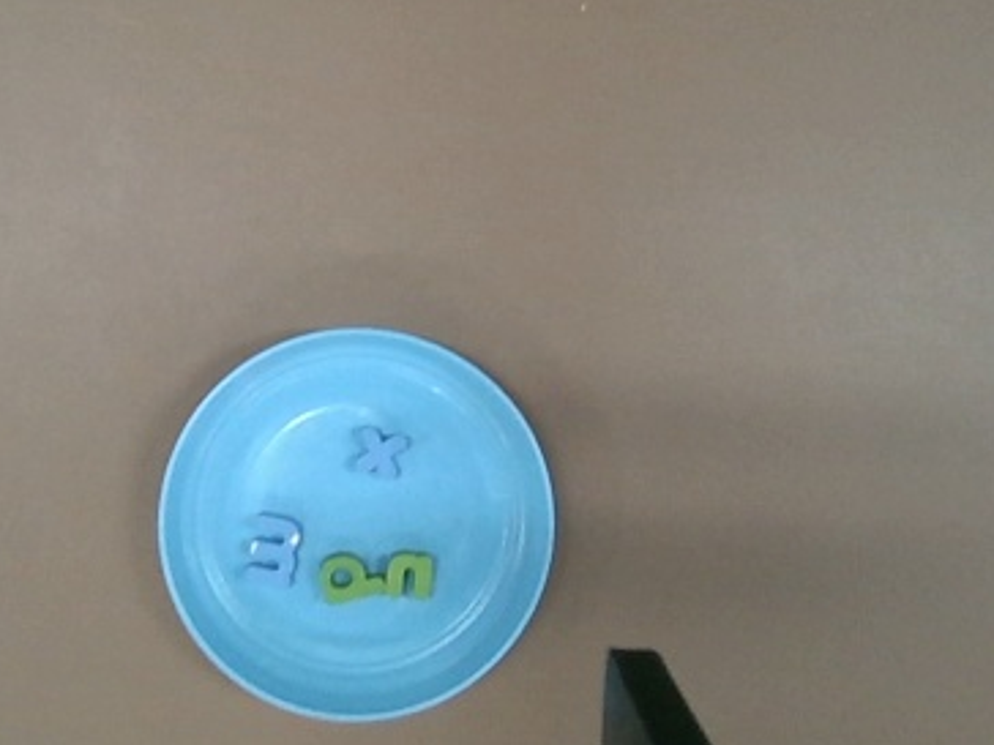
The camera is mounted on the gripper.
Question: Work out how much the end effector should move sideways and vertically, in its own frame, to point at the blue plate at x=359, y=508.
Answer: 1.0 cm right and 7.7 cm down

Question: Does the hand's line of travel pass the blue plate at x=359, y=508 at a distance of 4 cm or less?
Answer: no

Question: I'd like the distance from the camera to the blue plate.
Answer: 55.6 cm

